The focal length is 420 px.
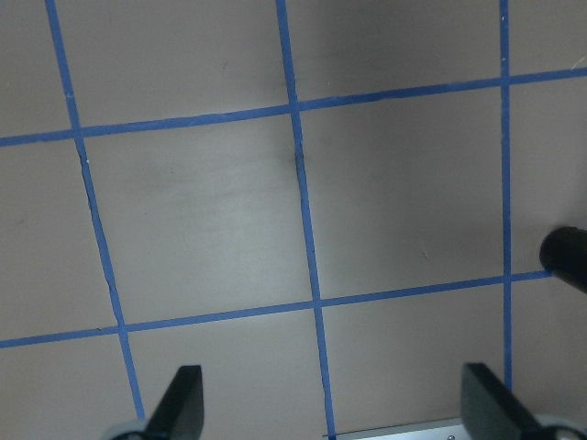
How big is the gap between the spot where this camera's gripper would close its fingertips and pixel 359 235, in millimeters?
355

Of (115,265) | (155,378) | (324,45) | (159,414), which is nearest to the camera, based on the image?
(159,414)

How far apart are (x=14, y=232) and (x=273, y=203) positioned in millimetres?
301

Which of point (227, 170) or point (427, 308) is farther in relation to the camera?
point (427, 308)

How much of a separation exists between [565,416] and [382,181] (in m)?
0.420

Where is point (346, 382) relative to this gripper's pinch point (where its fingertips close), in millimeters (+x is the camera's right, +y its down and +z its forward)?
(51, 153, 389)

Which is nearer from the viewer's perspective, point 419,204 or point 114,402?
point 419,204

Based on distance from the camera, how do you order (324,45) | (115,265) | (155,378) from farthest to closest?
(155,378), (115,265), (324,45)

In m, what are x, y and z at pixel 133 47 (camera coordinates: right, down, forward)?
(-0.175, -0.184, 0.452)

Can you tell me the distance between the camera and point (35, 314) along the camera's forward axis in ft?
1.672

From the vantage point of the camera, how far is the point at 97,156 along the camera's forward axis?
18.65 inches

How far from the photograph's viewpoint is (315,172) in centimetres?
49.0

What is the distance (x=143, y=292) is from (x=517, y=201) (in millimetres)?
463

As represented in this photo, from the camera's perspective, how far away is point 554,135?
0.494m

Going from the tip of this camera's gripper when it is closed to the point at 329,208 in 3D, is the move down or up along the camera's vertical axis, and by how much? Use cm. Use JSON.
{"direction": "up", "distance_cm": 7.1}

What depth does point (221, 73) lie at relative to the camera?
462mm

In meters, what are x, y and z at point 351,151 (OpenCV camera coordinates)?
(0.062, -0.078, 0.487)

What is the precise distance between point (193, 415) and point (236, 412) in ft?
1.517

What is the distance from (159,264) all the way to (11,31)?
0.958 feet

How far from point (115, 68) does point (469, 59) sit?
15.25 inches

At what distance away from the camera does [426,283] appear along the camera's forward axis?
0.525 meters

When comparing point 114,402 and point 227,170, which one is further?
point 114,402

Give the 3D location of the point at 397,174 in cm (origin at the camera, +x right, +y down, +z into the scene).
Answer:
(11.7, -5.2, 49.5)

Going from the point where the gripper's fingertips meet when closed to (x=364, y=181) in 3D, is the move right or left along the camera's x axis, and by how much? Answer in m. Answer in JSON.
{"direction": "right", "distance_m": 0.066}

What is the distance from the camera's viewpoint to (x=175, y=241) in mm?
499

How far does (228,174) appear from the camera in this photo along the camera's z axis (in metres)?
0.485

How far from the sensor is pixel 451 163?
49.5 centimetres
